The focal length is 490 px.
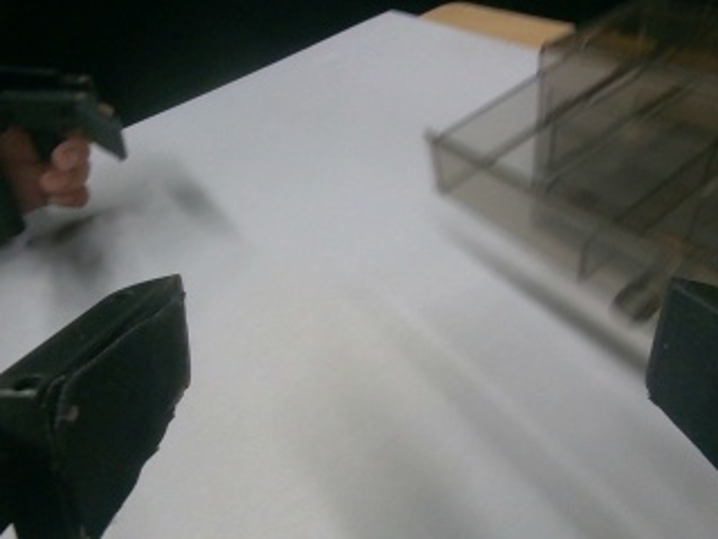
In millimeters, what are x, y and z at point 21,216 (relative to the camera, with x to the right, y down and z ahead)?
(-244, -38, 354)

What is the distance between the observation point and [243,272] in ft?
1.013

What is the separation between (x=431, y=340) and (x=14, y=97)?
0.285 meters

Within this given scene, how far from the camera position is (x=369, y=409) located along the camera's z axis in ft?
0.732

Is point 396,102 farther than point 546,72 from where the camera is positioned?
Yes

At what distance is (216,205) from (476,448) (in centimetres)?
26.2

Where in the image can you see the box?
[676, 144]

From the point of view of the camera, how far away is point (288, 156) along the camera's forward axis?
40.2 centimetres

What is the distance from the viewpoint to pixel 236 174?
39.7 cm

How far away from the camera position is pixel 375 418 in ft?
0.720

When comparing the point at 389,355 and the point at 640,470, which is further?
the point at 389,355

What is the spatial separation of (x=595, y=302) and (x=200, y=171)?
319 millimetres

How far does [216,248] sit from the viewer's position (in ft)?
1.094

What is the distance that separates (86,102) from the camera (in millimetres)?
297

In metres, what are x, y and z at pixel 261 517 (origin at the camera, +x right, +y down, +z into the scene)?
(-0.040, 0.101, 0.199)

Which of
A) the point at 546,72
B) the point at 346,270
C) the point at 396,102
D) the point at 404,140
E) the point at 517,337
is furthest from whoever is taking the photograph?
the point at 396,102

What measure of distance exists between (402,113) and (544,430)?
0.969 feet

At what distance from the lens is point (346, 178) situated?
0.359m
